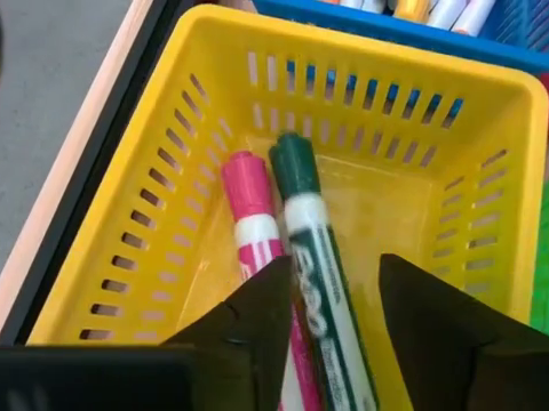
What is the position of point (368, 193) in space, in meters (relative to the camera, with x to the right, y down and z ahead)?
(0.039, -0.005, 0.151)

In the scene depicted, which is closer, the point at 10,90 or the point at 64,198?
the point at 64,198

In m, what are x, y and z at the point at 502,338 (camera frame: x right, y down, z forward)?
(0.037, 0.022, 0.057)

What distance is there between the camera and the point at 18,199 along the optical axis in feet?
3.702

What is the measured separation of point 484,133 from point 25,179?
4.279ft

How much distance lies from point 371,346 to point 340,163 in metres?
0.074

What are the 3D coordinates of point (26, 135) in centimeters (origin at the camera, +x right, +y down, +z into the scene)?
(-75.7, -21.6, 119.7)

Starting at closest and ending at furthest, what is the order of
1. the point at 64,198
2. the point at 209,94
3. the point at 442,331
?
the point at 442,331 < the point at 209,94 < the point at 64,198

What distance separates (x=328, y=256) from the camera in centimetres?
13.0

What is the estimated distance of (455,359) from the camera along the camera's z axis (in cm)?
6.2

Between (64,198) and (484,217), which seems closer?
(484,217)

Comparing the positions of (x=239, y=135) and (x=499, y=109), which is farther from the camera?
(x=239, y=135)

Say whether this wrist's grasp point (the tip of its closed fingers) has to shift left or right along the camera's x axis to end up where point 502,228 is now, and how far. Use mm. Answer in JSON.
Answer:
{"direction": "right", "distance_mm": 43}

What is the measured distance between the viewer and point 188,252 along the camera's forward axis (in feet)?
0.462

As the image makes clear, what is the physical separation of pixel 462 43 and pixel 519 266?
0.067 m

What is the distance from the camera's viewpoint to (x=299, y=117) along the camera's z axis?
143mm

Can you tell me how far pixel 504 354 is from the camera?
0.165 feet

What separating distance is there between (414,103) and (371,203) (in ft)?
0.148

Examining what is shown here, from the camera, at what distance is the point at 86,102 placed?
18.3 centimetres

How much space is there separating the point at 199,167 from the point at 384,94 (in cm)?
7.0

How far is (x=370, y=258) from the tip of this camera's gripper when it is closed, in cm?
3.9

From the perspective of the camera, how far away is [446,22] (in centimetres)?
16.0

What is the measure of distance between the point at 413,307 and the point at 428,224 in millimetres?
72

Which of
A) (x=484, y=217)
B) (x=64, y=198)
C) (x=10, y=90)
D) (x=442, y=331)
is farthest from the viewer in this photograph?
(x=10, y=90)

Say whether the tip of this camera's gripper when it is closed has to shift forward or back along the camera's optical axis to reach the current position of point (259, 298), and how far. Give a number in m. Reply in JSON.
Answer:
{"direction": "back", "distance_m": 0.032}

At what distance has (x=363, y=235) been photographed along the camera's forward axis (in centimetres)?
14.6

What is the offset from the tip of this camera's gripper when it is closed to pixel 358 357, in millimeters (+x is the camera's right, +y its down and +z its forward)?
(8, 30, 11)
